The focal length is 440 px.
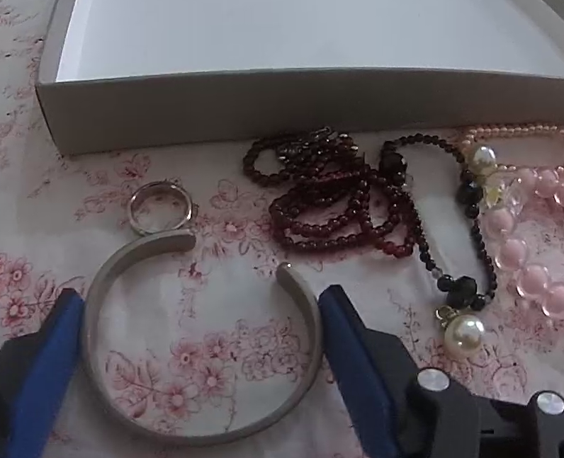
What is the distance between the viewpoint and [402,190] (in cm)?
15.2

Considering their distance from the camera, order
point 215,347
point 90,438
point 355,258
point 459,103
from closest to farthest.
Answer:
1. point 90,438
2. point 215,347
3. point 355,258
4. point 459,103

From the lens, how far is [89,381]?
0.344ft

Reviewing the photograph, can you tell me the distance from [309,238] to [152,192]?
5.4 cm

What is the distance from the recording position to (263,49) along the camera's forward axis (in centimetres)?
19.1

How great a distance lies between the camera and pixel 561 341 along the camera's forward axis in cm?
13.2

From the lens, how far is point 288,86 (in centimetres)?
13.8

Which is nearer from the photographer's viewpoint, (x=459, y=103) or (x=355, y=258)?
(x=355, y=258)

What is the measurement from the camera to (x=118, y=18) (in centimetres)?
19.4

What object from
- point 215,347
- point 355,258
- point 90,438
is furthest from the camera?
point 355,258

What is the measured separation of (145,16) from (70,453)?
200mm

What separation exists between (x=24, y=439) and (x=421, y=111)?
0.547 feet

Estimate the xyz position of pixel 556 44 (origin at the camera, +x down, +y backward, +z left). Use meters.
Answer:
(-0.125, -0.252, -0.208)

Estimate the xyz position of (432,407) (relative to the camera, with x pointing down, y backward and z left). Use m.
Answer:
(0.033, -0.074, -0.029)

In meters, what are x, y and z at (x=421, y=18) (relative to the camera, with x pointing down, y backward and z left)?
(-0.122, -0.231, -0.089)

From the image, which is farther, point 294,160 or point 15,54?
point 15,54

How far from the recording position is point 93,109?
128mm

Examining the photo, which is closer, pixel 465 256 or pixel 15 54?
pixel 465 256

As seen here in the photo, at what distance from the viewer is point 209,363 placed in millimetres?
115

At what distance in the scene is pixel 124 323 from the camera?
11.7cm

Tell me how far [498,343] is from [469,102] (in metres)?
0.096

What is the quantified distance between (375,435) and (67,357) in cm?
7.2

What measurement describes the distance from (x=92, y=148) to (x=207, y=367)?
0.088m
